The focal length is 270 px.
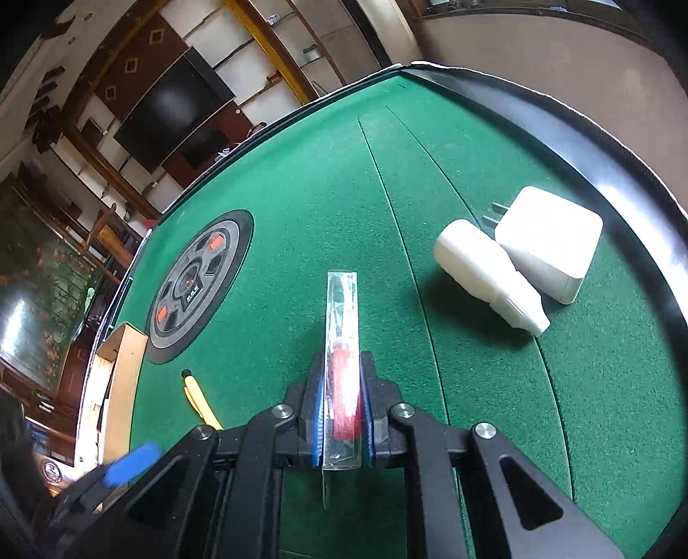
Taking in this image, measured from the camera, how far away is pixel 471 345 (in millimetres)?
109

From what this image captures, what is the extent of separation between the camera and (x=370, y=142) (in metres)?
0.26

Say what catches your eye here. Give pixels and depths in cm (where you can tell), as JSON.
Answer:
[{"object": "box", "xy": [123, 379], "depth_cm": 21.7}, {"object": "desk", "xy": [301, 215], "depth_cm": 23.7}, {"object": "clear packet", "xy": [342, 344]}]

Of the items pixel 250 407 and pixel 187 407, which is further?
pixel 187 407

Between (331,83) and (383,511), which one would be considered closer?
(383,511)

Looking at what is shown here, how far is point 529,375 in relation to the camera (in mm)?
88

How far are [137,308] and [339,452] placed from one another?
47.4 centimetres

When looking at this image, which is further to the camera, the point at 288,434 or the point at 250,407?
the point at 250,407

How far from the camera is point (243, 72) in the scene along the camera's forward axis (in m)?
1.55

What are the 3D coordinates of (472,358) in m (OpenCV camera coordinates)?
(0.058, 0.031, 0.105)

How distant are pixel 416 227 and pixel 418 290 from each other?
1.89 inches

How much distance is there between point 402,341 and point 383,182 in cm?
14.0

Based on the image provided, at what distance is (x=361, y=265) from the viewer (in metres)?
0.17

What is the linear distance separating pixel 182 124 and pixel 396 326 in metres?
2.68

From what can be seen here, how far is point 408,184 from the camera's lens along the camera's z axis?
19.0 centimetres

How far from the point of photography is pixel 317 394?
0.276 ft

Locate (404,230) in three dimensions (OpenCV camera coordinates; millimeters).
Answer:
(40, -38, 166)

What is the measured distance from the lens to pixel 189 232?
0.41 m
